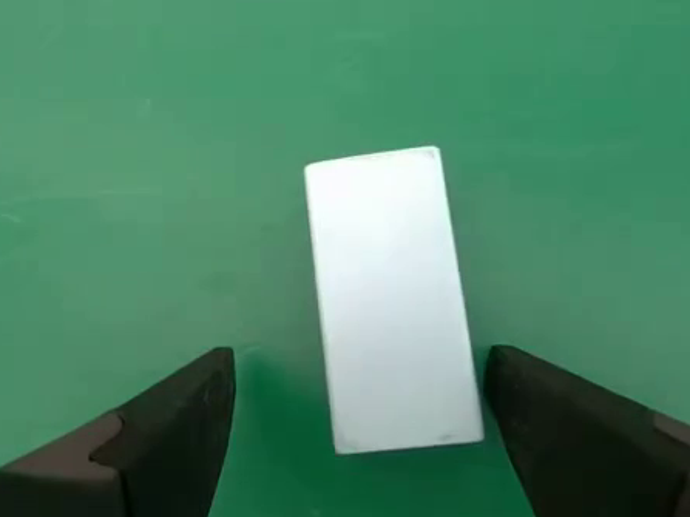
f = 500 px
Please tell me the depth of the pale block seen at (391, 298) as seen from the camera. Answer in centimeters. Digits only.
9.0
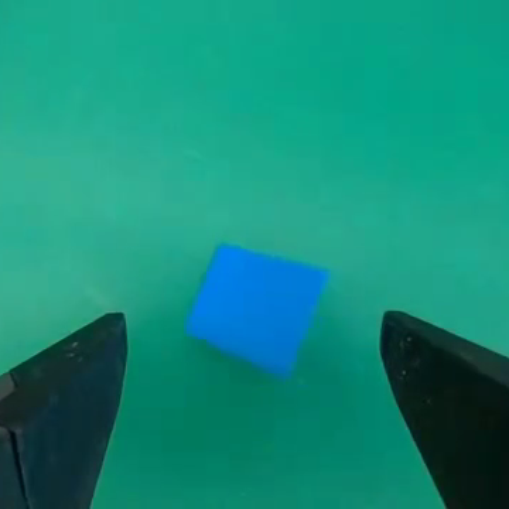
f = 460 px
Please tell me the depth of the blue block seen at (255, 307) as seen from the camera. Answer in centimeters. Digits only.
13.0
